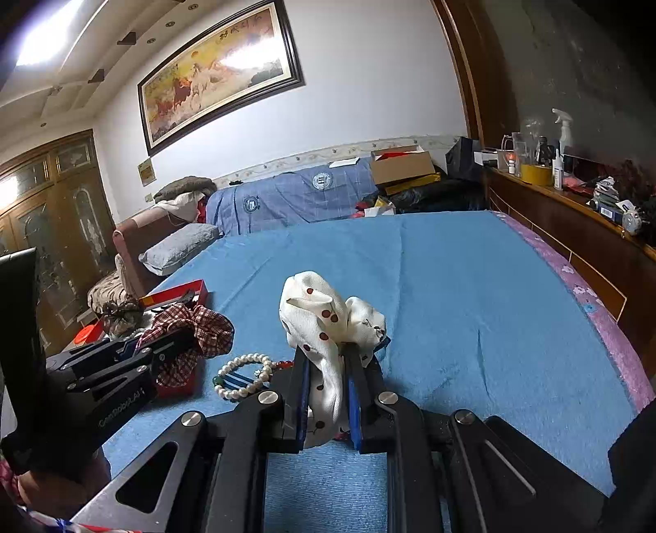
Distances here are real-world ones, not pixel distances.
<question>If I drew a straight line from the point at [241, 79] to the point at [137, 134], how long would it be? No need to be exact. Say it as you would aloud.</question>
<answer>one hundred sixty-two centimetres</answer>
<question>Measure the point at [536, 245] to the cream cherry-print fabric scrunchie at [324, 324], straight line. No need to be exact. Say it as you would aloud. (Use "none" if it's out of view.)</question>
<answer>forty-eight centimetres</answer>
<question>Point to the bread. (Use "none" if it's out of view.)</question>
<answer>none</answer>
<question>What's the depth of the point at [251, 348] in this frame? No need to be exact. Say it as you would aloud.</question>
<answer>thirty centimetres</answer>
